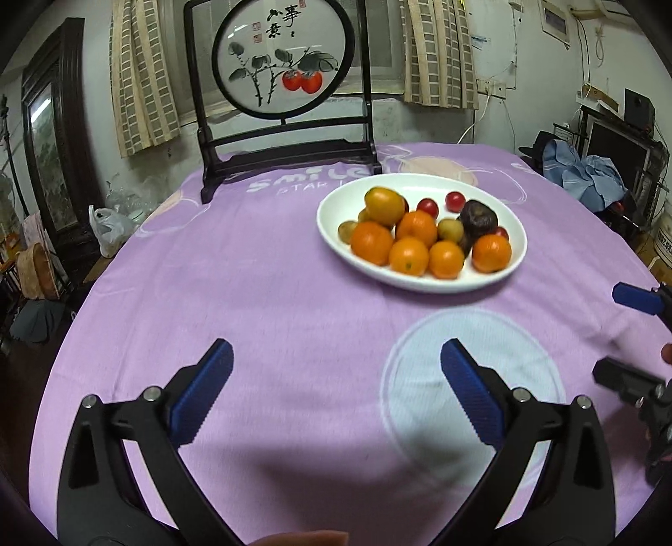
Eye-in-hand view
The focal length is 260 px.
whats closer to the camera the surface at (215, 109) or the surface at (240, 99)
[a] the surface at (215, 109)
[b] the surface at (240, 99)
b
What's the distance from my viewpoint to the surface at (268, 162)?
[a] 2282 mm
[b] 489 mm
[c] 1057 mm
b
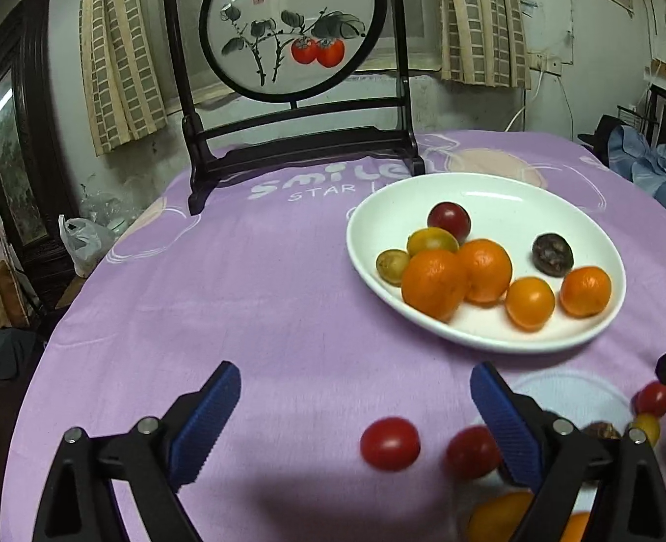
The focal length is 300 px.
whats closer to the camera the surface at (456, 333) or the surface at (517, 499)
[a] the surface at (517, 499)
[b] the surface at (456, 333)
a
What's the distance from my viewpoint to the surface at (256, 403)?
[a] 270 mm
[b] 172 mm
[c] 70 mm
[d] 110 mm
b
